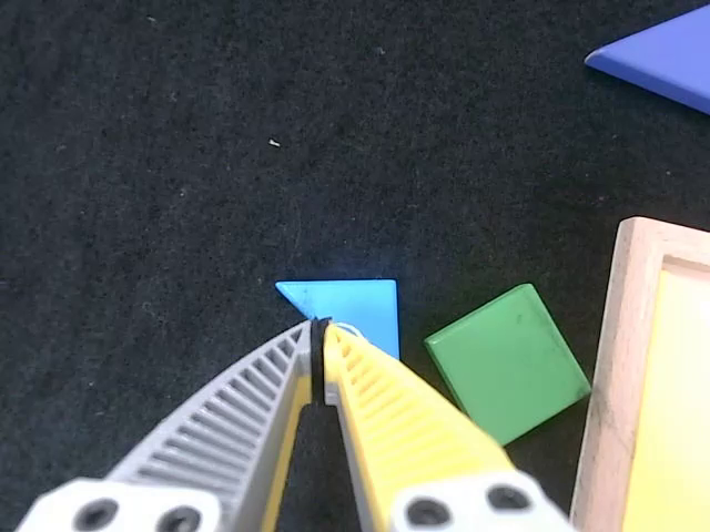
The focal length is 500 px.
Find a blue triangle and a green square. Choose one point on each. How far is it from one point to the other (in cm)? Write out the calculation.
Blue triangle: at (361, 304), depth ~ 14.1 cm
Green square: at (511, 371), depth ~ 14.1 cm
Difference across the image ~ 4.6 cm
Depth difference = 14.1 - 14.1 = 0.0 cm
Total distance = sqrt(difference across the image**2 + depth difference**2) = sqrt(4.6**2 + 0.0**2) = 4.6 cm
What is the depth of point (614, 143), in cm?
15.9
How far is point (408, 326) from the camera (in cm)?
14.8
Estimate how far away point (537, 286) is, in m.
0.152
